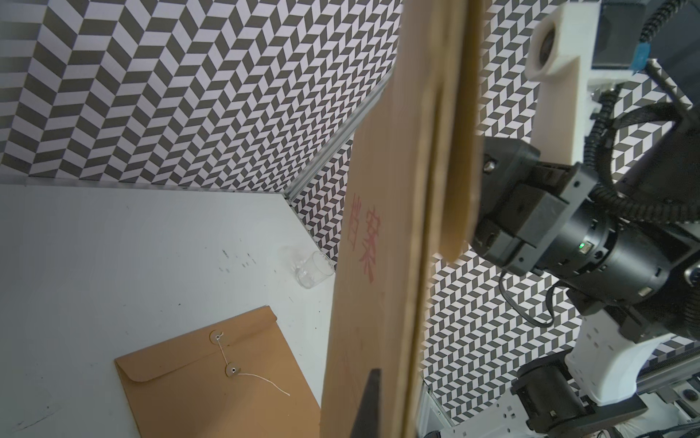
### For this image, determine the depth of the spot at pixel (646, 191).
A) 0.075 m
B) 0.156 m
B

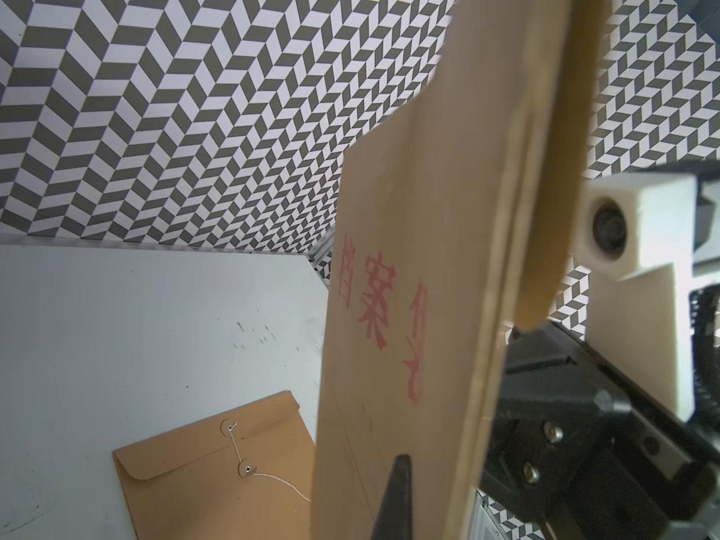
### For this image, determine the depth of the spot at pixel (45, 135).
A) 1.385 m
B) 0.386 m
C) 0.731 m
B

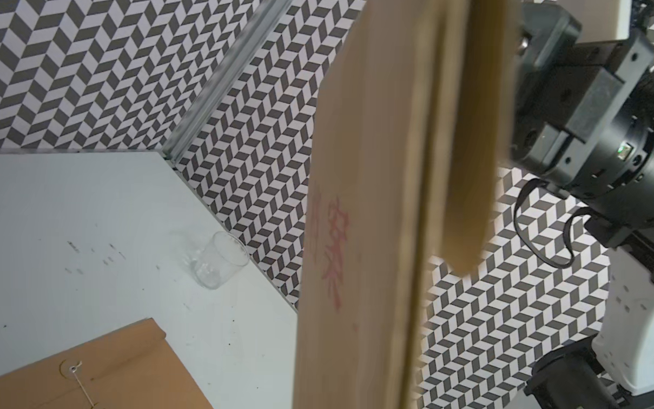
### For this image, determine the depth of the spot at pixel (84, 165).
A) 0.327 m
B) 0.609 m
B

